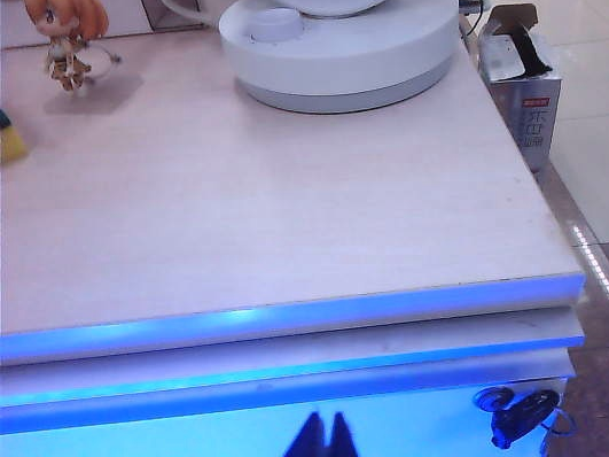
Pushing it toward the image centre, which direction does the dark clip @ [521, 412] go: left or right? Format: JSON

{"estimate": "left"}

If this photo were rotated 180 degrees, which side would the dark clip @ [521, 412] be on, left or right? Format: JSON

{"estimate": "left"}

